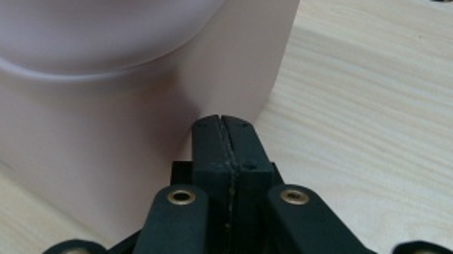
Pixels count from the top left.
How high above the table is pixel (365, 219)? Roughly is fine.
Its height is 0 centimetres.
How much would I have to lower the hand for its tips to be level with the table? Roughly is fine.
The drop is 8 centimetres.
